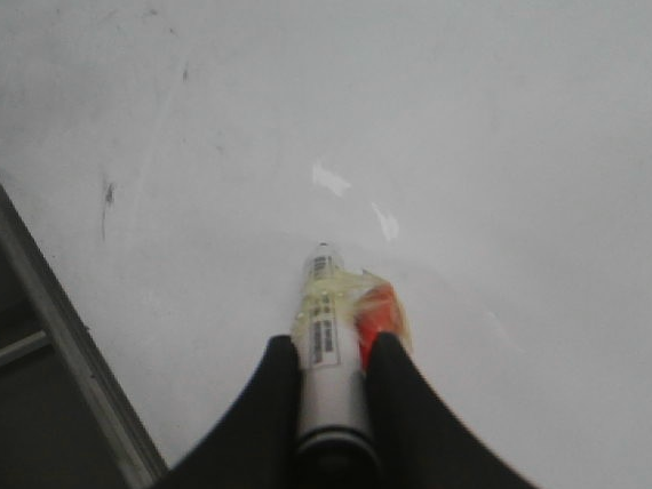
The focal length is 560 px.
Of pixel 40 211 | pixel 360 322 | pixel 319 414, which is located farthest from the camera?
pixel 40 211

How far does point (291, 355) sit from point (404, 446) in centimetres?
4.4

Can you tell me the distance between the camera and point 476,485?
88mm

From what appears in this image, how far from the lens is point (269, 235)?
0.779 feet

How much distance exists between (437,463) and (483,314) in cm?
9.8

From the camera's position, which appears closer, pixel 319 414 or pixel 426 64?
pixel 319 414

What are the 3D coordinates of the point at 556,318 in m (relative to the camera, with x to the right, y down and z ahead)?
(0.071, 0.023, 0.174)

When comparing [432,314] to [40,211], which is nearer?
[432,314]

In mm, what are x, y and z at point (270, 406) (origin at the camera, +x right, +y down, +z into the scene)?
(-11, 32, 113)

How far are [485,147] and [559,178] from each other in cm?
2.7

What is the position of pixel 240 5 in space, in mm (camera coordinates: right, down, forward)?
(-41, -116, 270)

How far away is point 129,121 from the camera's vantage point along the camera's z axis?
0.980 feet

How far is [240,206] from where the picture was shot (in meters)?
0.25

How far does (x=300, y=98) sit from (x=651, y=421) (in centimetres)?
17.2

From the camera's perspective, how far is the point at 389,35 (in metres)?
0.22

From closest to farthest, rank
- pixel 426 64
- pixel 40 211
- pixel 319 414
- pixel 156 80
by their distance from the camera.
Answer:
pixel 319 414, pixel 426 64, pixel 156 80, pixel 40 211

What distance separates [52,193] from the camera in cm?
32.5

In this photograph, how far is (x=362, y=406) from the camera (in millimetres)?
129

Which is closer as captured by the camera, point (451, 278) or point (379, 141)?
point (451, 278)

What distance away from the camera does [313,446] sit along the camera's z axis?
0.11m

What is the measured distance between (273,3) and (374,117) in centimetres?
8.4

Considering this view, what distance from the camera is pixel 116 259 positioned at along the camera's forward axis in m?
0.29

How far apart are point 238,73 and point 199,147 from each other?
0.130 ft
